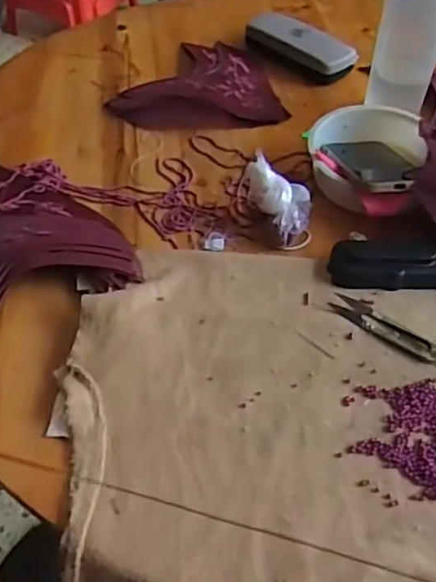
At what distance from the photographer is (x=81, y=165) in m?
0.70

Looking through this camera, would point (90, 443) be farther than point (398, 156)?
No

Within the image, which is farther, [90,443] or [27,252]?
[27,252]

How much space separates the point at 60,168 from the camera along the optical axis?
68.9cm

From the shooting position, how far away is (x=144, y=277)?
568mm

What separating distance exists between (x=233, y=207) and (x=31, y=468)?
331mm

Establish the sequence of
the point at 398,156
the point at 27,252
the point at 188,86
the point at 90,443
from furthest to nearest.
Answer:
the point at 188,86
the point at 398,156
the point at 27,252
the point at 90,443

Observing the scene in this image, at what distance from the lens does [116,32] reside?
0.90 meters

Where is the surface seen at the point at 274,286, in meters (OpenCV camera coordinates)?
(0.052, -0.004, 0.567)

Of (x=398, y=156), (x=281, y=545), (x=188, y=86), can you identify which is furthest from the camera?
(x=188, y=86)

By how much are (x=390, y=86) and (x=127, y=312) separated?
0.43 m

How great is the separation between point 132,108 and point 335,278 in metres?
0.35

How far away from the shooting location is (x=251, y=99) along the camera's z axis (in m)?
0.78

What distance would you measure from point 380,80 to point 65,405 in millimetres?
528

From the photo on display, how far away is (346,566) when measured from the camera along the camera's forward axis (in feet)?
1.31

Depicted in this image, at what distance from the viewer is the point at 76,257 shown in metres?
0.57

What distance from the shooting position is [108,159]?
27.76 inches

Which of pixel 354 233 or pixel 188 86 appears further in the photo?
pixel 188 86

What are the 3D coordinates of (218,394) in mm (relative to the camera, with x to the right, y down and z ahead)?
(0, 83, 490)

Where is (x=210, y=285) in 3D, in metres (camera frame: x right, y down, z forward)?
(-0.007, -0.005, 0.565)

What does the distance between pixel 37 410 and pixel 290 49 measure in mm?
594

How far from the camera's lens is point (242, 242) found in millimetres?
617

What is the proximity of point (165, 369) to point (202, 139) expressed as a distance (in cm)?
33.3
